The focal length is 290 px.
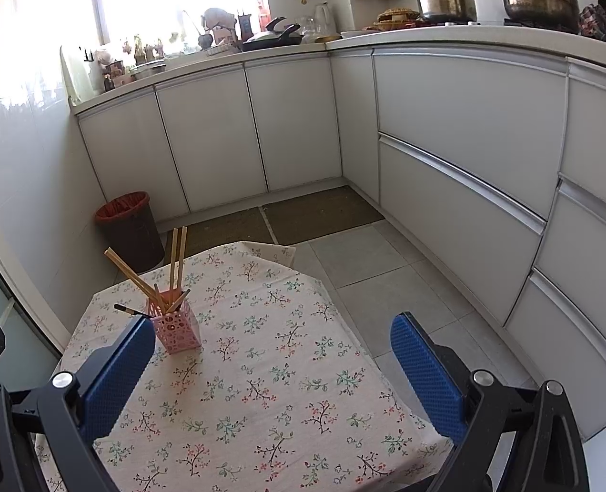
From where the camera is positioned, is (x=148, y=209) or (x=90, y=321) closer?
(x=90, y=321)

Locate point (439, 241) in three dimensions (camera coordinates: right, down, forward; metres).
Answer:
(0.444, -0.012, 0.877)

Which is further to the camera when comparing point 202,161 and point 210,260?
point 202,161

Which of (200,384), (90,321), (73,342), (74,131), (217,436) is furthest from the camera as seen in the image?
(74,131)

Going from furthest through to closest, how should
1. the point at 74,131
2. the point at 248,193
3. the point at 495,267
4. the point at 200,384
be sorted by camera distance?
the point at 248,193
the point at 74,131
the point at 495,267
the point at 200,384

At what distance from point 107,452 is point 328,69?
5.044ft

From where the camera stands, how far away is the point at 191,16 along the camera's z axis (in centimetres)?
132.1

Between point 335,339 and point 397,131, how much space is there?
73.9cm

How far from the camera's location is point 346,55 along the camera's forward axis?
3.359 ft

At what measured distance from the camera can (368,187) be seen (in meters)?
1.285

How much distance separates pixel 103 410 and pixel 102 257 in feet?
4.161

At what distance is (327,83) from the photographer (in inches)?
48.65

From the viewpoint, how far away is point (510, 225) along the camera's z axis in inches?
22.06

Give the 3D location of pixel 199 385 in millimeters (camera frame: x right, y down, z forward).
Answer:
(-173, 244, 445)

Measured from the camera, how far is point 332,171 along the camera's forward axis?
1.507 m

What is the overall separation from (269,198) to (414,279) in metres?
0.847

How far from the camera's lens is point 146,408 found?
40.1cm

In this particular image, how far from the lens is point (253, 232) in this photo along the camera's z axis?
4.370 feet

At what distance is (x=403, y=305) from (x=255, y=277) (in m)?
0.496

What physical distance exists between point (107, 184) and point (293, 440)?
1.351m

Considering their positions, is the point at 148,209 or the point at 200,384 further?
the point at 148,209

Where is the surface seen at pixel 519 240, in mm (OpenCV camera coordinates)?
(501, -7, 542)

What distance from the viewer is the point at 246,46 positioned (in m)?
1.234
